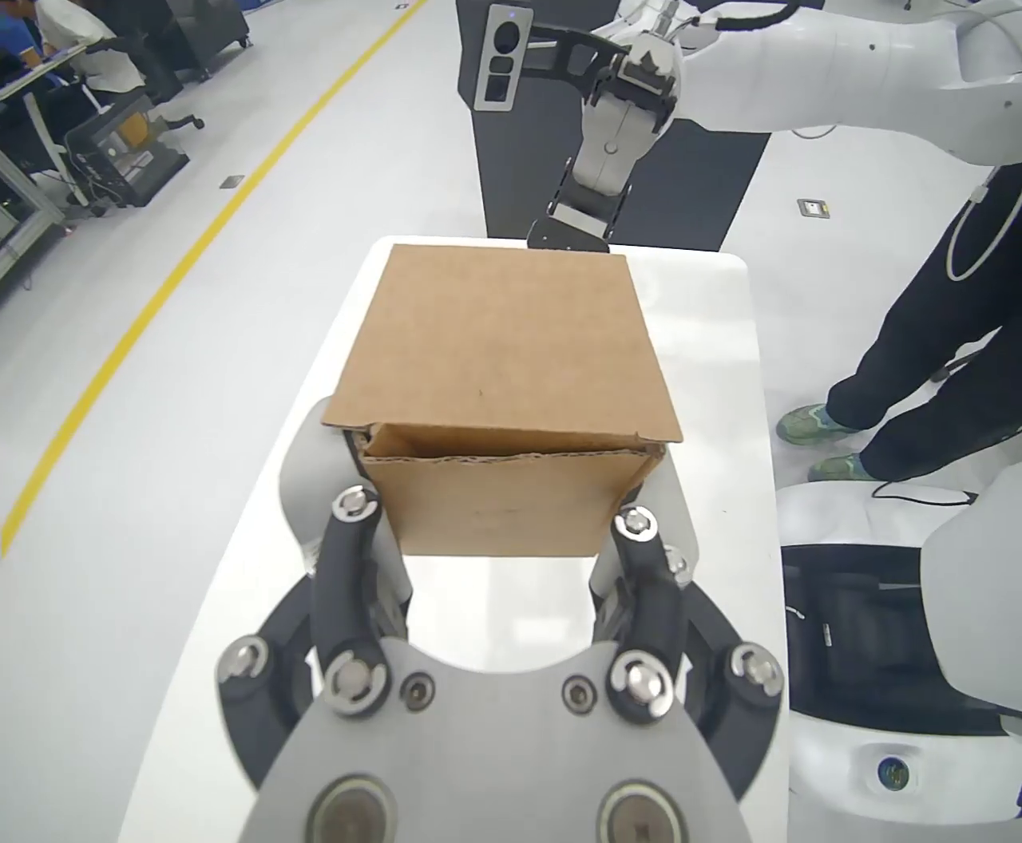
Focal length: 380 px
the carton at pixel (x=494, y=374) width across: 8 cm.
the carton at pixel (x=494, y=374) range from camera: 10 cm.
